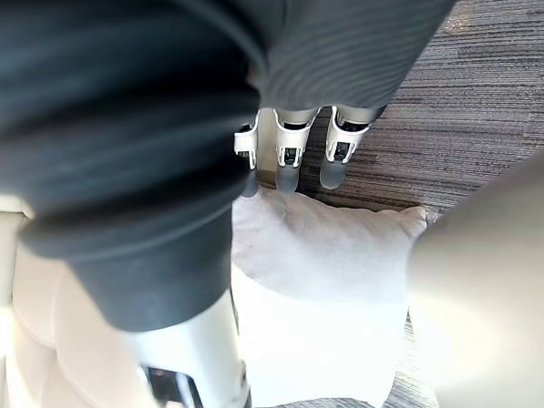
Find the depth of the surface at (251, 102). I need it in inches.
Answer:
2.5 inches
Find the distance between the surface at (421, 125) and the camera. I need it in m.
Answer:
0.527 meters
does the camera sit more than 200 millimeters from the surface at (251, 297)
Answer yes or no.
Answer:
yes
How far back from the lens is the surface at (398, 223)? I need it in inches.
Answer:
20.2 inches
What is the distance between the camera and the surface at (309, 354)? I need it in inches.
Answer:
17.7 inches
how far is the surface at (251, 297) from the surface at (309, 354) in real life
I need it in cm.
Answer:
15.2 centimeters
